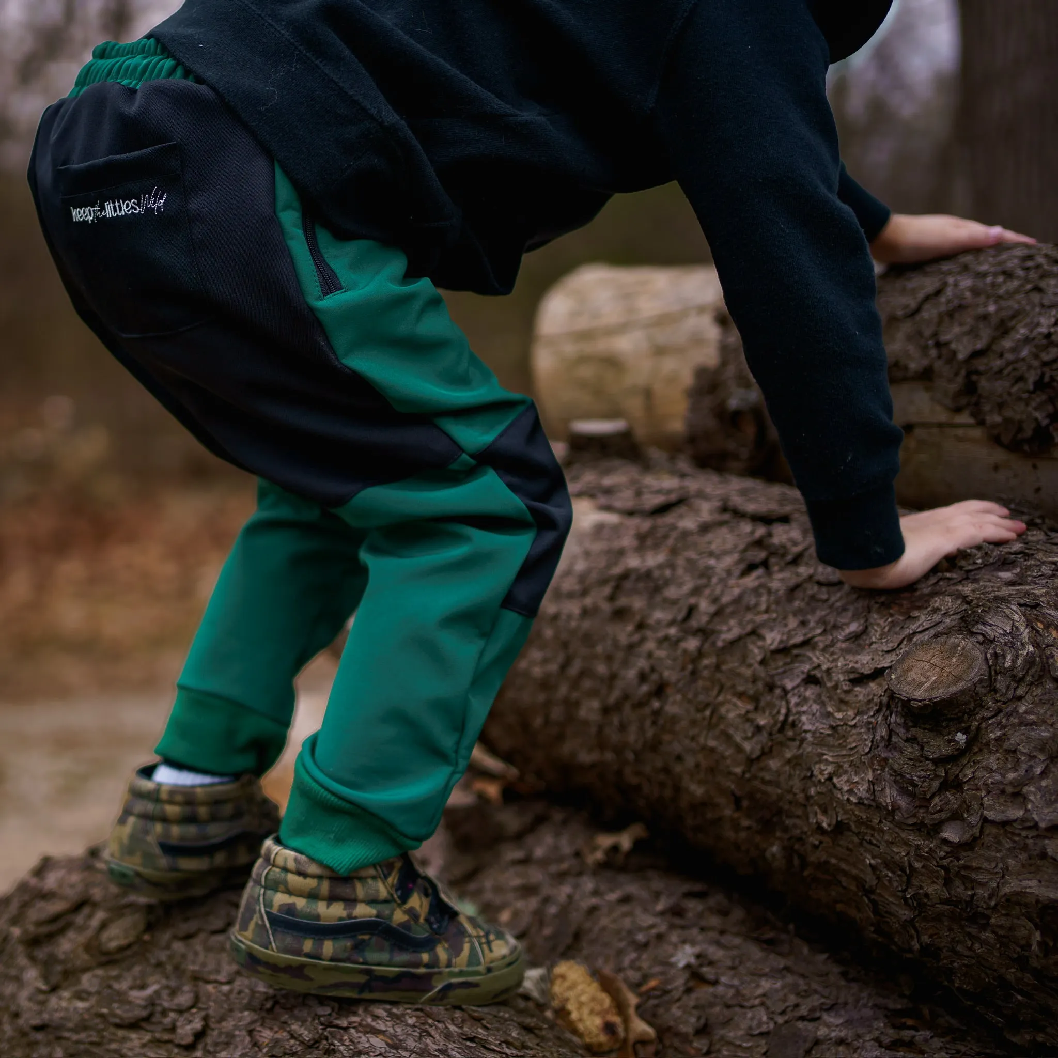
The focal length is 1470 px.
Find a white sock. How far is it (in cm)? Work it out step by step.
Pixel: (185, 777)
Endpoints: (152, 774), (234, 781)
Apparent size = √((234 − 152)² + (781 − 774)²) = 82 px
Physical size ≈ 5.6 cm
Depth = focal length × physical size / apparent size = 1470 × 5.6 / 82 = 100.4 cm
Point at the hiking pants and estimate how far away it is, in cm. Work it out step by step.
Pixel: (322, 453)
Endpoints: (131, 47), (442, 808)
Apparent size = √((442 − 131)² + (808 − 47)²) = 822 px
Physical size ≈ 49.3 cm
Depth = focal length × physical size / apparent size = 1470 × 49.3 / 822 = 88.2 cm
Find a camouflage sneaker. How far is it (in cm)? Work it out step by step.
Pixel: (368, 935)
Endpoints: (241, 906), (523, 969)
Apparent size = √((523 − 241)² + (969 − 906)²) = 289 px
Physical size ≈ 17.6 cm
Depth = focal length × physical size / apparent size = 1470 × 17.6 / 289 = 89.5 cm
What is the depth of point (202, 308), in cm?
86.4
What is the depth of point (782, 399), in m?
0.89
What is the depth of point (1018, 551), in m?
0.96
